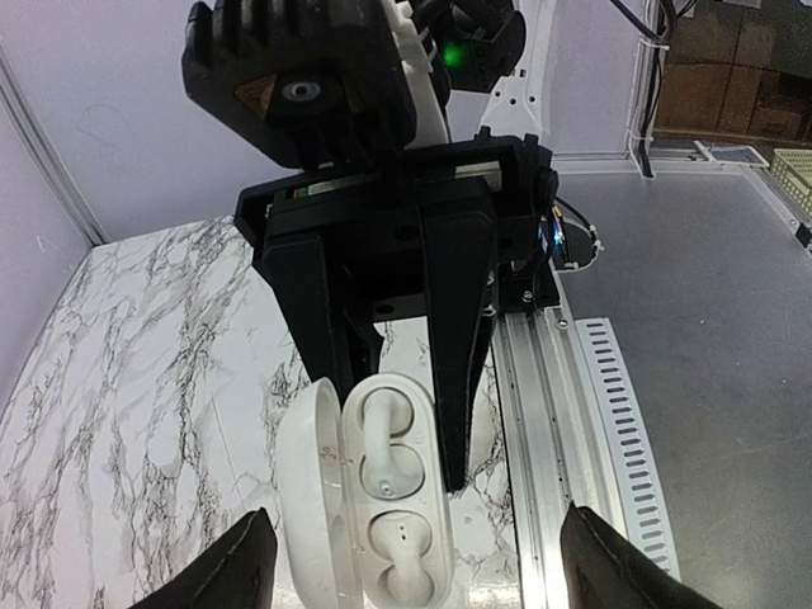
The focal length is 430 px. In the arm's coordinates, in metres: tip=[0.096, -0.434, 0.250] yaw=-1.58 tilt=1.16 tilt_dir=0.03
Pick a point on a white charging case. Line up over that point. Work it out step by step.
White charging case: at (331, 514)
Going straight down, the gripper lands at: (417, 536)
Offset right in the image ≈ -0.017 m
Offset up in the image ≈ 0.002 m
Image right, in the arm's axes = (cos(yaw), sin(yaw)) = (cos(-1.58), sin(-1.58)) = (-0.009, -1.000)
Image up, in the arm's axes = (-sin(yaw), cos(yaw)) = (1.000, -0.009)
Move = offset right * image right + offset up * image up = -0.017 * (-0.009, -1.000) + 0.002 * (1.000, -0.009) = (0.002, 0.017) m
Target = tip + move = (0.096, -0.434) + (0.002, 0.017) = (0.098, -0.417) m
Length of the move = sqrt(0.002^2 + 0.017^2) = 0.017 m
Lined up already (within 0.02 m)? 0.017 < 0.02, so yes
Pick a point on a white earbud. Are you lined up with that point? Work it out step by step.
White earbud: at (393, 475)
Going straight down, the gripper lands at: (417, 536)
Offset right in the image ≈ -0.004 m
Offset up in the image ≈ 0.013 m
Image right, in the arm's axes = (cos(yaw), sin(yaw)) = (cos(-1.58), sin(-1.58)) = (-0.009, -1.000)
Image up, in the arm's axes = (-sin(yaw), cos(yaw)) = (1.000, -0.009)
Move = offset right * image right + offset up * image up = -0.004 * (-0.009, -1.000) + 0.013 * (1.000, -0.009) = (0.013, 0.004) m
Target = tip + move = (0.096, -0.434) + (0.013, 0.004) = (0.109, -0.430) m
Length of the move = sqrt(0.013^2 + 0.004^2) = 0.014 m
Lined up (within 0.02 m)? 0.014 < 0.02, so yes
